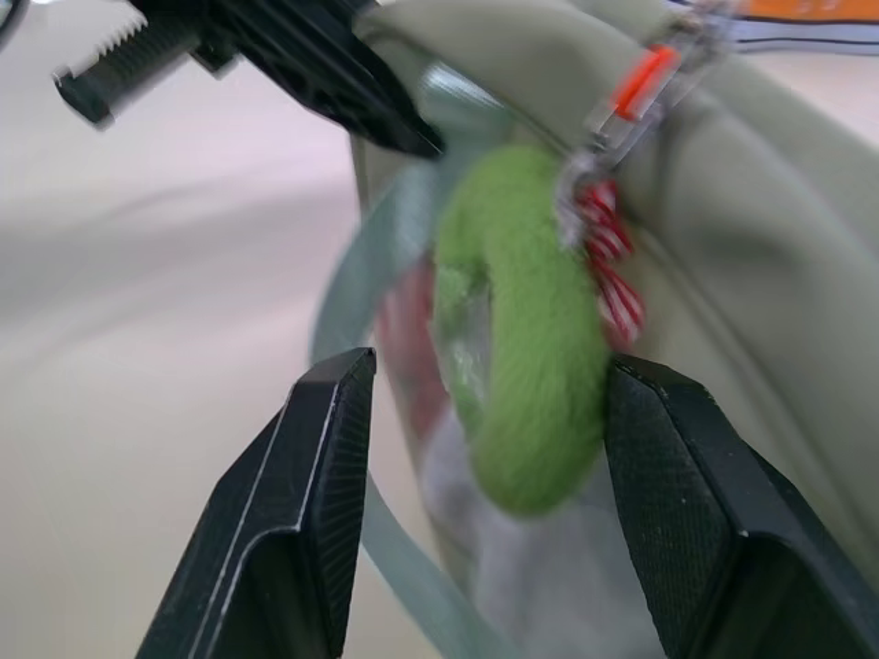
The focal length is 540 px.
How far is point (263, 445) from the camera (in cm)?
6.9
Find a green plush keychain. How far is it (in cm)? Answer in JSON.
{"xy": [536, 426], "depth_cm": 8.4}
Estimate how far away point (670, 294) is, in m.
0.093
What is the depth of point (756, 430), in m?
0.083
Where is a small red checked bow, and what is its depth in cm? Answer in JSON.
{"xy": [609, 246], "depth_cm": 9.5}
